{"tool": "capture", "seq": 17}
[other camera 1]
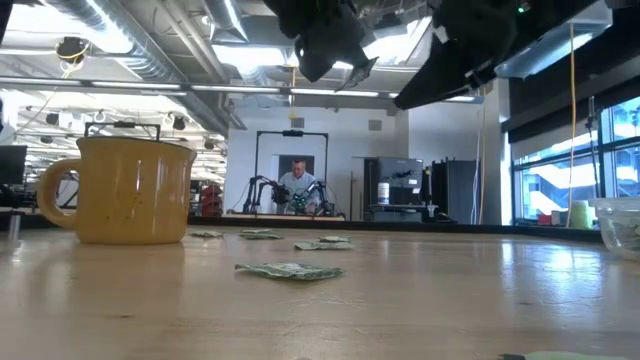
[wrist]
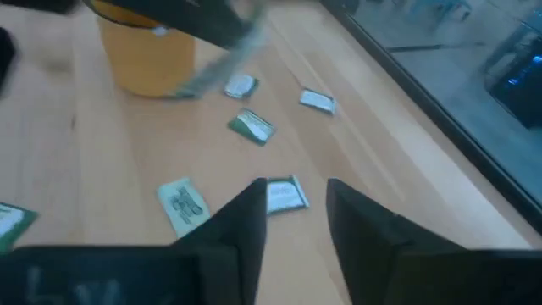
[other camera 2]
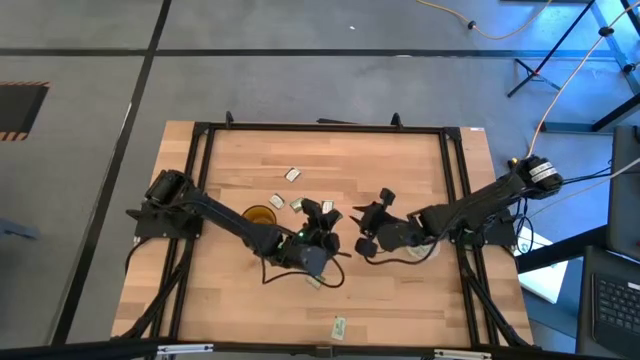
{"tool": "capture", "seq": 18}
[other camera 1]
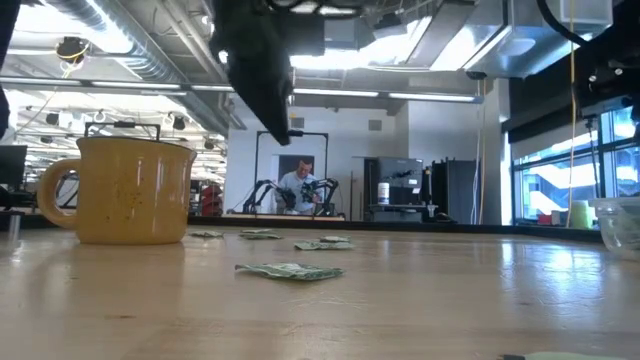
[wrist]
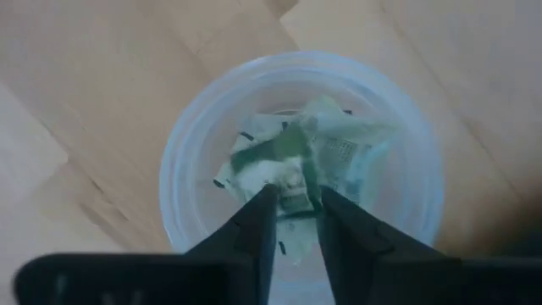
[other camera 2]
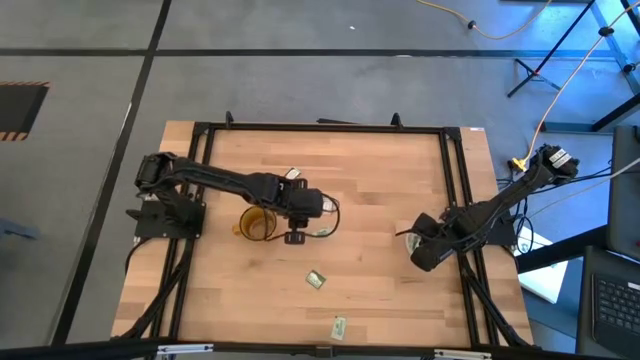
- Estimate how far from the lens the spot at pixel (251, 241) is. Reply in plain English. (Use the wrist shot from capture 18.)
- The z-distance from the camera to the spot at pixel (251, 241) is 2.4 inches.
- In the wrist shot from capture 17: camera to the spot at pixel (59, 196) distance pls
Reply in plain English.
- Looking through the camera, the spot at pixel (59, 196) is about 9.3 inches away.
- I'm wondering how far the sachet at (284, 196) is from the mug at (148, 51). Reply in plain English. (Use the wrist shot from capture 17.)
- The straight-line distance between the mug at (148, 51) and the sachet at (284, 196) is 8.0 inches.
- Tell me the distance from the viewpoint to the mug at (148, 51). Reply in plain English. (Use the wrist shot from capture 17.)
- The distance between the camera and the mug at (148, 51) comes out to 11.0 inches.
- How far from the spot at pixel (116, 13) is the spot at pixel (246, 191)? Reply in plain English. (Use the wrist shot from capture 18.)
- As the crow flies, the spot at pixel (246, 191) to the spot at pixel (116, 13) is 4.7 inches.
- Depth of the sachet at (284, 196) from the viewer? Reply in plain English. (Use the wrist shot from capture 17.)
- The z-distance from the camera to the sachet at (284, 196) is 11.4 inches.
